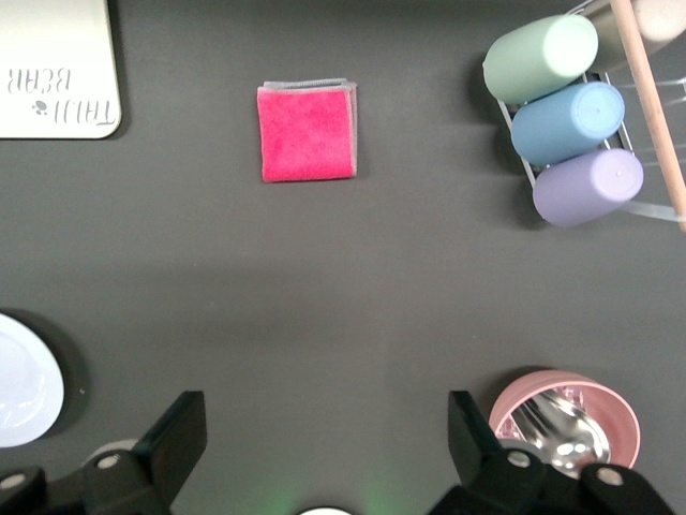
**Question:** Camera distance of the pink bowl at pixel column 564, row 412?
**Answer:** Looks like 56 cm.

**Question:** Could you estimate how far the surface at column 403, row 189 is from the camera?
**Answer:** The surface at column 403, row 189 sits about 55 cm away.

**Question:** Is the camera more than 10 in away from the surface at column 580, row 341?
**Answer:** Yes

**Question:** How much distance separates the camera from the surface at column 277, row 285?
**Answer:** I'd estimate 59 cm.

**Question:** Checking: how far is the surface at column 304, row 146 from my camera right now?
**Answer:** About 52 cm from the camera.

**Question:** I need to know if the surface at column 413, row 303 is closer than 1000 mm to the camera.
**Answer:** Yes

